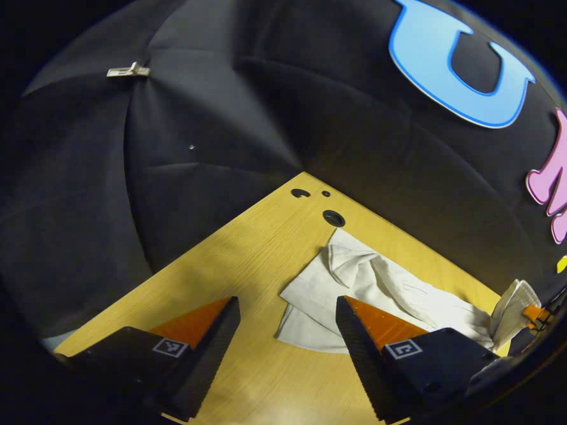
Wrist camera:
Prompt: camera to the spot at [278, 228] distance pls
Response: 0.348 m

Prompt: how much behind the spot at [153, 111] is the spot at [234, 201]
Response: 0.251 m

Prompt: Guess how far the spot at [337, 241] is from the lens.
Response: 0.365 m

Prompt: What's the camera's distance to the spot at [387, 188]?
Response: 0.439 m

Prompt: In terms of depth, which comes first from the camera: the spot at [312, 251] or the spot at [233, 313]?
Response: The spot at [233, 313]

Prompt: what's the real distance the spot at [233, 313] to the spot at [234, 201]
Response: 0.498 m

